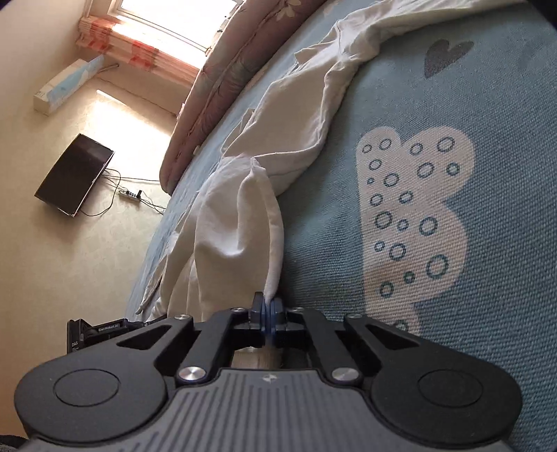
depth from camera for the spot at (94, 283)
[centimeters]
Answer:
163.1
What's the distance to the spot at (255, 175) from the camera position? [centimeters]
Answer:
15.9
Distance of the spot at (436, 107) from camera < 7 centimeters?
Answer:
no
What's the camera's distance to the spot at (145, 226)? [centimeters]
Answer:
201.0
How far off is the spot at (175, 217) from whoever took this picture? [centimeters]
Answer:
80.9
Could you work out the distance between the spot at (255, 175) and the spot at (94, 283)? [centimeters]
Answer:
201.1
